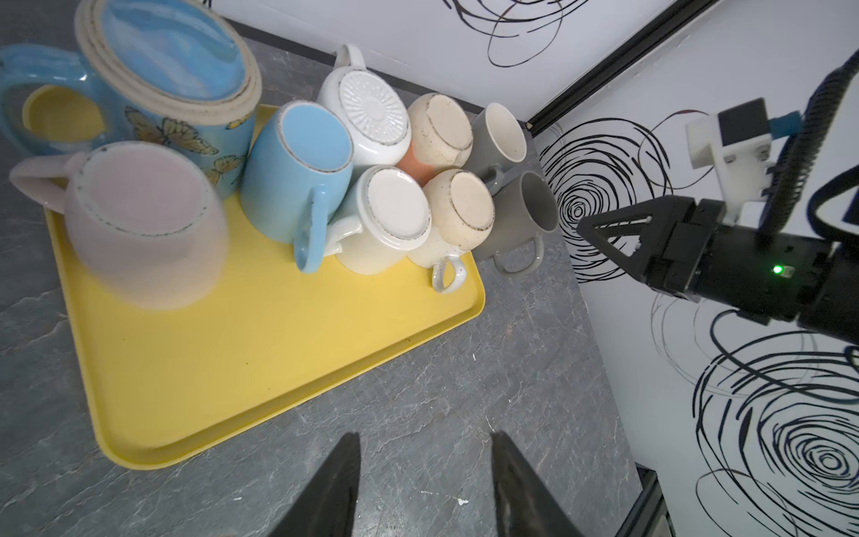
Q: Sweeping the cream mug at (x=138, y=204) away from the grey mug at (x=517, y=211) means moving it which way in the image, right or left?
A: Left
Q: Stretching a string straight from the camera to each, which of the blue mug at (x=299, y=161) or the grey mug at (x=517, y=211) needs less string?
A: The blue mug
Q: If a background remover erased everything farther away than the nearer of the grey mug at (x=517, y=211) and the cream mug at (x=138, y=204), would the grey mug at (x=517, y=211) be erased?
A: Yes
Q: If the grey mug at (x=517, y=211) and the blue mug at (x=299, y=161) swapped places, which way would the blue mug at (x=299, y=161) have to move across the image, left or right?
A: Right
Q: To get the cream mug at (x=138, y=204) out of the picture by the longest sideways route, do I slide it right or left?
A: Right
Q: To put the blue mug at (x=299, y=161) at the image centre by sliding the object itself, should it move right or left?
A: Right
